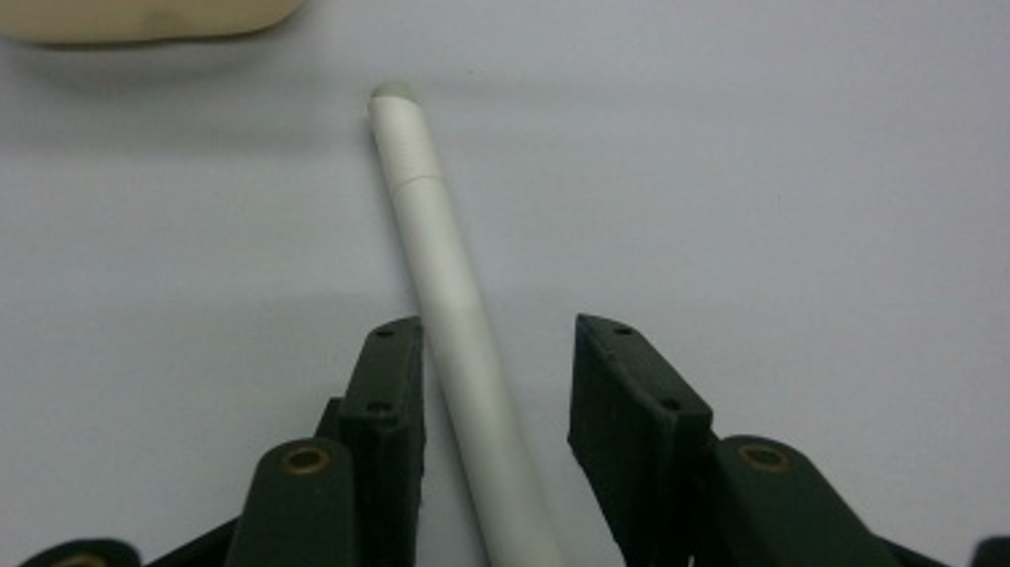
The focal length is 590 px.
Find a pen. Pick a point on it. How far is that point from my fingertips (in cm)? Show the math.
Where the fingertips would meet: pixel (503, 363), depth ≈ 11.4 cm
Pen: pixel (457, 336), depth ≈ 12.2 cm
Ahead = object depth - fingertip depth = 12.2 - 11.4 = 0.8 cm
Right of the fingertips ≈ -0.9 cm
Down from the fingertips ≈ -0.5 cm
Total distance = √(ahead² + right² + down²) = √(0.8² + (-0.9)² + (-0.5)²) = 1.3 cm
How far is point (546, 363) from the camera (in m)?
0.13
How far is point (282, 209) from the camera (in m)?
0.13
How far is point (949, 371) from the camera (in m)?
0.14
